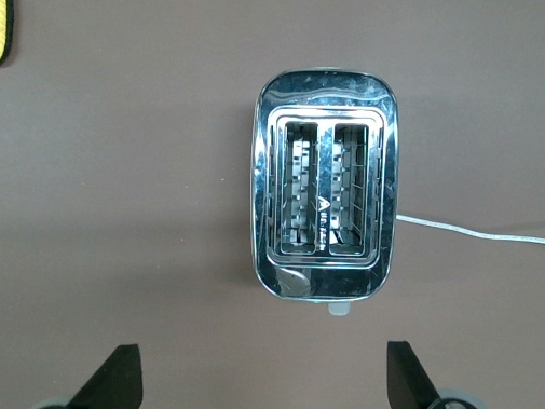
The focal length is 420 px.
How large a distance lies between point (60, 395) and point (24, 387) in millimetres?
60

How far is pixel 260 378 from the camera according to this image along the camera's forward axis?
65.4cm

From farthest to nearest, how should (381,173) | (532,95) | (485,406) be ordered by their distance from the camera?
(485,406) → (532,95) → (381,173)

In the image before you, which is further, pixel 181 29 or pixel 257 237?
pixel 181 29

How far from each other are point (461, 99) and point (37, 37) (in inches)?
24.58

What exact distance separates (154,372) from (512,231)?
58.8cm

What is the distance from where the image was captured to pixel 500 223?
60.6 cm

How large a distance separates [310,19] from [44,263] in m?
0.539

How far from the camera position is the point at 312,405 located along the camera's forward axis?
65.4 centimetres

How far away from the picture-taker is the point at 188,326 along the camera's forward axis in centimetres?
65.1

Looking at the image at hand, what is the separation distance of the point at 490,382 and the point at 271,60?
59.3 cm

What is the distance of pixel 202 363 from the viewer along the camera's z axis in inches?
25.84

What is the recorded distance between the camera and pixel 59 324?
2.168ft

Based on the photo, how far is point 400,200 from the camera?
24.07 inches

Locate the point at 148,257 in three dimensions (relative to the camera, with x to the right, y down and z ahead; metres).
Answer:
(-0.187, 0.080, 0.642)

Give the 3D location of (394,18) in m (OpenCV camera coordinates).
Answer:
(0.175, -0.266, 0.584)

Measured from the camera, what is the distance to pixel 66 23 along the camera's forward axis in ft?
2.005

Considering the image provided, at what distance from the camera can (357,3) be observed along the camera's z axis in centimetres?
58.5

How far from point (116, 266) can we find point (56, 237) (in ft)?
0.325

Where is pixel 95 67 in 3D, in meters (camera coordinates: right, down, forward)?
(-0.258, -0.200, 0.615)

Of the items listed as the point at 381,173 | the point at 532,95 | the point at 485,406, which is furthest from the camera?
the point at 485,406

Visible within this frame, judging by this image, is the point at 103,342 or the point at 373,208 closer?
the point at 373,208
